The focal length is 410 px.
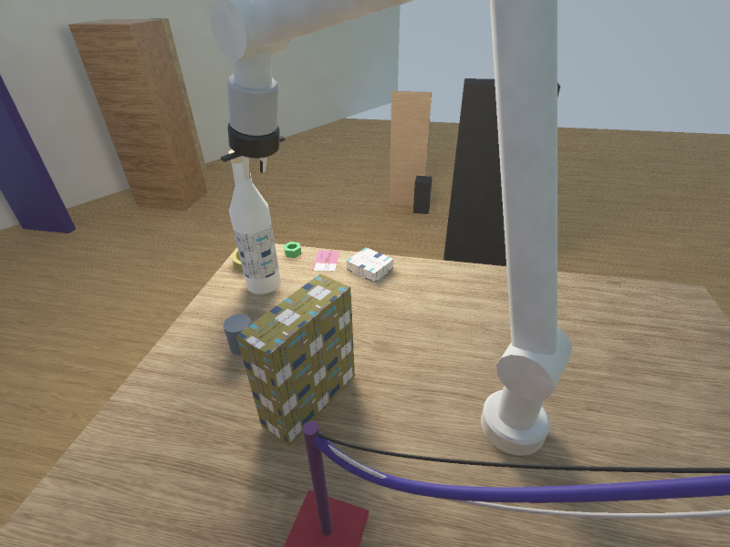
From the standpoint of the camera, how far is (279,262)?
3.250ft

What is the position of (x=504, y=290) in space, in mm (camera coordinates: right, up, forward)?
(300, -36, 889)

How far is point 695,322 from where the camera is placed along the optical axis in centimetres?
80.0

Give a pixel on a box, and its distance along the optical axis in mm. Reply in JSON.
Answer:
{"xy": [370, 264], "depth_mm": 928}

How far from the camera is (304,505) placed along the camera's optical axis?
1.710 feet

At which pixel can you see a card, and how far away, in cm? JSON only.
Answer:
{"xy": [326, 260], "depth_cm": 99.2}

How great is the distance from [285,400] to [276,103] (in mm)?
432

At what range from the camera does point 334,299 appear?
0.568 metres

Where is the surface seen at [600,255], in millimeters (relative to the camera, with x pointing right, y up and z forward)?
(1479, 112, 2586)

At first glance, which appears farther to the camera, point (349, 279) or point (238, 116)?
point (349, 279)

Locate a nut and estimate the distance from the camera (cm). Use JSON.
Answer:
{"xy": [292, 250], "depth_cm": 99.4}

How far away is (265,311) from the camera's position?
846mm

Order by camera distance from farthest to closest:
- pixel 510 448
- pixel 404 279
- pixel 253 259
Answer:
pixel 404 279 → pixel 253 259 → pixel 510 448

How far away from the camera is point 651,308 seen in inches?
32.84

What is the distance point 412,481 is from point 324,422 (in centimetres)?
28.2

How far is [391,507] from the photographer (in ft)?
1.746

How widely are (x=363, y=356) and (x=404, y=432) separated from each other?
164 millimetres

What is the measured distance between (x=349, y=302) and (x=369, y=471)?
26.2 cm

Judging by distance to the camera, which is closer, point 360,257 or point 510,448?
point 510,448

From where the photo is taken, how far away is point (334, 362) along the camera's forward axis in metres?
0.628
